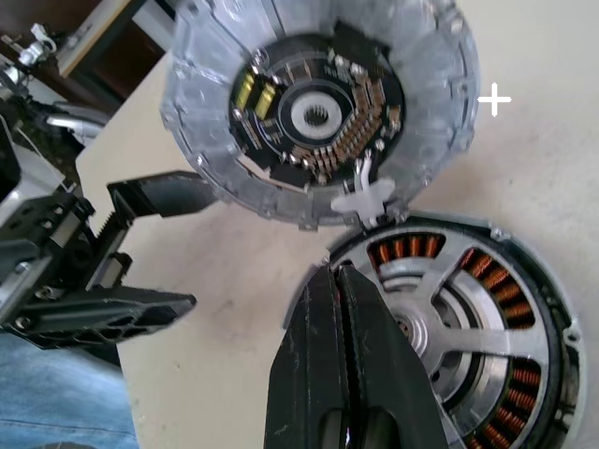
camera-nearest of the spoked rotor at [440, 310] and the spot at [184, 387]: the spoked rotor at [440, 310]
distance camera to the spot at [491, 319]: 4.0 inches
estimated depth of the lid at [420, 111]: 4.1 inches
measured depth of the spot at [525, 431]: 3.5 inches
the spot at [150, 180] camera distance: 7.2 inches
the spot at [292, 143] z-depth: 4.5 inches
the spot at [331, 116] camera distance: 4.3 inches
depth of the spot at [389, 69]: 3.8 inches
